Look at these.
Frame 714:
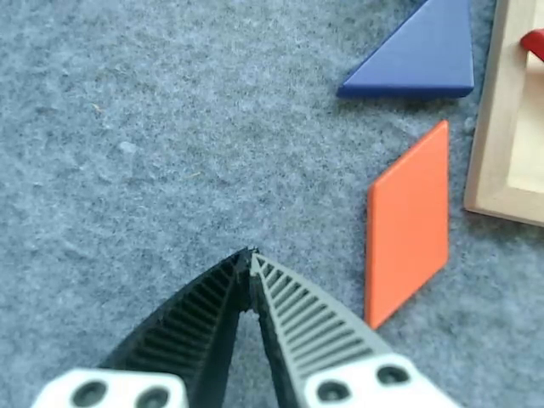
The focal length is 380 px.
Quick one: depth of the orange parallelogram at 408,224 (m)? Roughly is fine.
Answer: roughly 0.13 m
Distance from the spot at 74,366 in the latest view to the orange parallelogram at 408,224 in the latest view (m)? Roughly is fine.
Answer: roughly 0.12 m
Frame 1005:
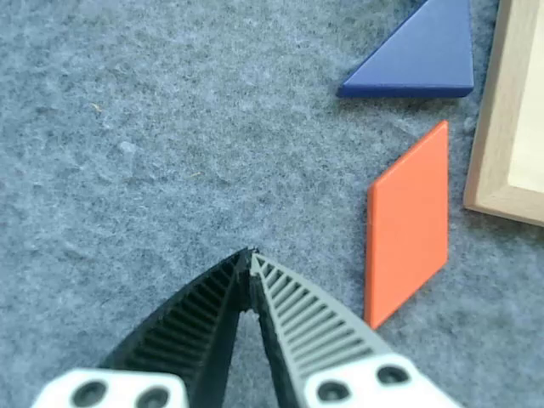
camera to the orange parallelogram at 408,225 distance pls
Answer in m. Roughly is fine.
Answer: roughly 0.13 m
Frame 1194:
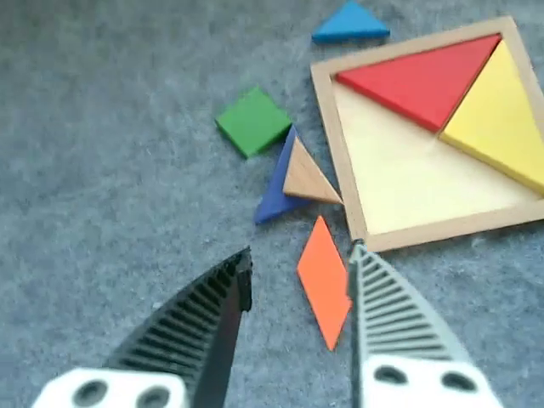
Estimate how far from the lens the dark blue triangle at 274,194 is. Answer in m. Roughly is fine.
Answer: roughly 0.22 m
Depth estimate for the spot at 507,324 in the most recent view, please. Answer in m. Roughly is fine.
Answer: roughly 0.20 m
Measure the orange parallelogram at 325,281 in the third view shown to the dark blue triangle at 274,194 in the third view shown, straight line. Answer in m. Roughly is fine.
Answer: roughly 0.06 m
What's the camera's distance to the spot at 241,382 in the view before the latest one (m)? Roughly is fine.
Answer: roughly 0.13 m
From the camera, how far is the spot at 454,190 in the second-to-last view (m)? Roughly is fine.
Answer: roughly 0.14 m
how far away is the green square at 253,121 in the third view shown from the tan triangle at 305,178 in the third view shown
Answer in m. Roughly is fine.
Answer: roughly 0.05 m
